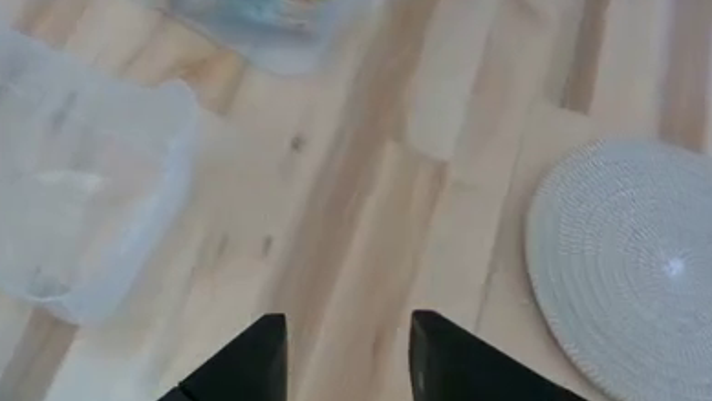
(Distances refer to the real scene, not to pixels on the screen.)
point <154, 35> → point <641, 72> length ... 14.7 in
distance point <711, 304> to point <506, 156> ... 6.4 in
farther of point <641, 72> and point <617, 275> ... Point <641, 72>
sensor-to-point <711, 304> distance ... 15.8 in
distance point <701, 374> to point <617, 275> ... 3.0 in
depth reading for point <701, 374> ... 14.9 in
